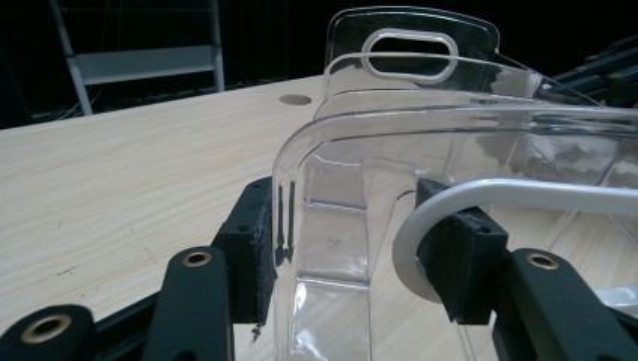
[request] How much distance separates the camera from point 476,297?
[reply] 7.3 centimetres.
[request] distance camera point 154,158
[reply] 32.2 centimetres.
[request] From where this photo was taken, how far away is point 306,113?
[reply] 45.3 centimetres.
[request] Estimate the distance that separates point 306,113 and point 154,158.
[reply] 20.9 centimetres.
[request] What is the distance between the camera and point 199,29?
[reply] 187.9 centimetres.
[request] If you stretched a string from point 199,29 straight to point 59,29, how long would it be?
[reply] 66.3 centimetres.
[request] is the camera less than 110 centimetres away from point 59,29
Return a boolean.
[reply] False
